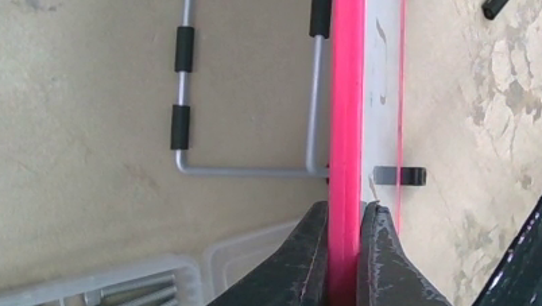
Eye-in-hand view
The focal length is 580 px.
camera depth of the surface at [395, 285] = 90 mm.
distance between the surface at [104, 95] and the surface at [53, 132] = 32 mm.
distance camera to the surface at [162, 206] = 355 mm.
